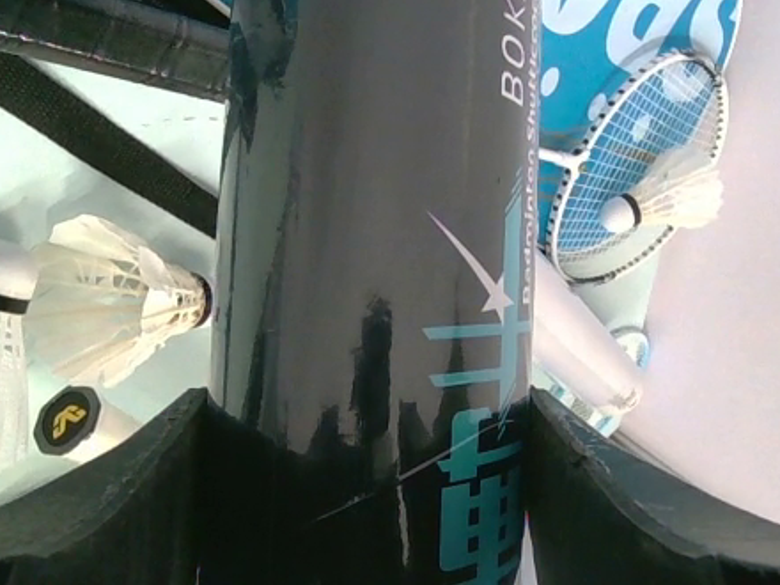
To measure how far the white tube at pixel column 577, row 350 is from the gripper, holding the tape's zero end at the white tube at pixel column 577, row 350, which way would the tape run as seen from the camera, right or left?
left
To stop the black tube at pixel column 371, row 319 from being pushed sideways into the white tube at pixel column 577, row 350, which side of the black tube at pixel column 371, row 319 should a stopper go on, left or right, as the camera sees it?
right
